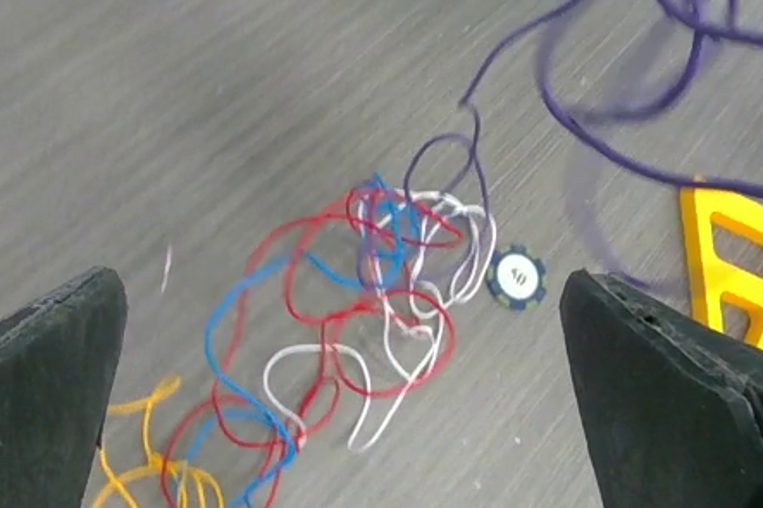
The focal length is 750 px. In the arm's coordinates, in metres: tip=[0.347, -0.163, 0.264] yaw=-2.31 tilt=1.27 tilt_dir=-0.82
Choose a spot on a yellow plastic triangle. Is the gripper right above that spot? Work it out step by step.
Yellow plastic triangle: pixel (715, 209)
Going straight down, the gripper lands at: (223, 415)
Offset right in the picture ≈ 0.314 m
Offset up in the picture ≈ 0.140 m
Picture right, in the arm's axes = (cos(yaw), sin(yaw)) = (cos(-2.31), sin(-2.31)) = (-0.674, -0.739)
Picture up, in the arm's axes = (-sin(yaw), cos(yaw)) = (0.739, -0.674)
Move = offset right * picture right + offset up * picture up = 0.314 * (-0.674, -0.739) + 0.140 * (0.739, -0.674) = (-0.108, -0.326) m
New position = tip + move = (0.347, -0.163) + (-0.108, -0.326) = (0.239, -0.489) m
Distance to move = sqrt((-0.108)^2 + (-0.326)^2) = 0.343 m
Lined up (within 0.02 m)? 0.343 >= 0.02, so no
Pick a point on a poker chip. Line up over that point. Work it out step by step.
Poker chip: pixel (517, 271)
Going straight down, the gripper lands at: (223, 415)
Offset right in the picture ≈ 0.170 m
Offset up in the picture ≈ 0.089 m
Picture right, in the arm's axes = (cos(yaw), sin(yaw)) = (cos(-2.31), sin(-2.31)) = (-0.674, -0.739)
Picture up, in the arm's axes = (-sin(yaw), cos(yaw)) = (0.739, -0.674)
Move = offset right * picture right + offset up * picture up = 0.170 * (-0.674, -0.739) + 0.089 * (0.739, -0.674) = (-0.049, -0.186) m
New position = tip + move = (0.347, -0.163) + (-0.049, -0.186) = (0.298, -0.349) m
Distance to move = sqrt((-0.049)^2 + (-0.186)^2) = 0.192 m
Lined up to begin with (within 0.02 m)? 0.192 >= 0.02, so no
